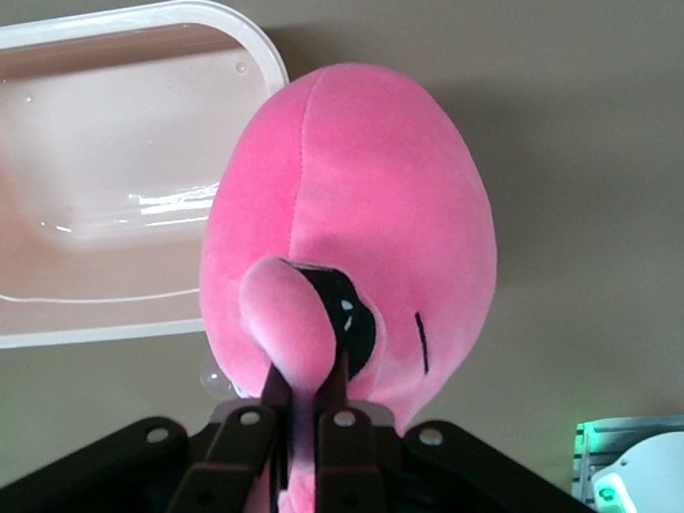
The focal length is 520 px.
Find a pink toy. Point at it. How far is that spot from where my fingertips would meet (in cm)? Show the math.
Where the fingertips would meet: pixel (314, 381), depth ≈ 16.4 cm
Pink toy: pixel (352, 178), depth ≈ 20.9 cm
Ahead = object depth - fingertip depth = 20.9 - 16.4 = 4.5 cm
Right of the fingertips ≈ 1.2 cm
Down from the fingertips ≈ -6.5 cm
Distance = √(ahead² + right² + down²) = √(4.5² + 1.2² + (-6.5)²) = 8.0 cm
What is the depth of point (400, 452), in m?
0.11
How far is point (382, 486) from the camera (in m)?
0.09
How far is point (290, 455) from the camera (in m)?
0.13
